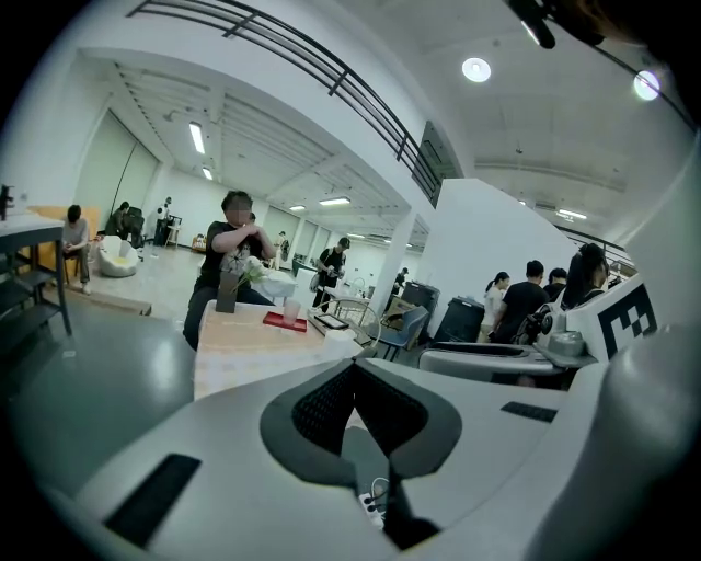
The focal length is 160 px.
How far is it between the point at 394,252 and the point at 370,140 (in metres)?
1.761

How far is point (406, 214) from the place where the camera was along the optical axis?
276.0cm

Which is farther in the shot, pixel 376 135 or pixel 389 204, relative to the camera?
pixel 389 204

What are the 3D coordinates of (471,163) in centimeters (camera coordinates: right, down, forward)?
(365.4, -355.1, 375.4)

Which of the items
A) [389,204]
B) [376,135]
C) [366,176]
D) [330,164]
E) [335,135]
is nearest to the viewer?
[335,135]

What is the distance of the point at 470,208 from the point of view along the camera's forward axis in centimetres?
261.3

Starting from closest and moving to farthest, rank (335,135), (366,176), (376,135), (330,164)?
(335,135), (376,135), (330,164), (366,176)

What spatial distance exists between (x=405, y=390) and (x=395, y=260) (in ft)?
9.289

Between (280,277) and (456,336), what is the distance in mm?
2632

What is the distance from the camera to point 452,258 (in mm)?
2697

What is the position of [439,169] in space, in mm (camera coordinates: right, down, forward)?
(2509, -3160, 3859)

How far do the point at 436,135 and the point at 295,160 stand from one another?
3.454 meters

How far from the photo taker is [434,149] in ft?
11.393

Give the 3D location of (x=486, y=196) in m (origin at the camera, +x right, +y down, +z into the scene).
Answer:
(2.566, -1.586, 2.419)

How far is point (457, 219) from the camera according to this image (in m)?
2.765

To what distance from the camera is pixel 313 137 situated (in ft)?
5.929

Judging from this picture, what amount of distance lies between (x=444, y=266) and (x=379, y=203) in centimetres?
194.9

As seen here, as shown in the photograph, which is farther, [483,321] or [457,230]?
[457,230]

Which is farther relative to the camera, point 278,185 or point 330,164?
point 278,185

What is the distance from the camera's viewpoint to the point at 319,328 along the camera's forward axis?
737 mm

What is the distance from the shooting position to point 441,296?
2.687 meters

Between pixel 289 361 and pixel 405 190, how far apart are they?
2.828 metres

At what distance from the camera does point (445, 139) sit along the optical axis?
288.4 cm
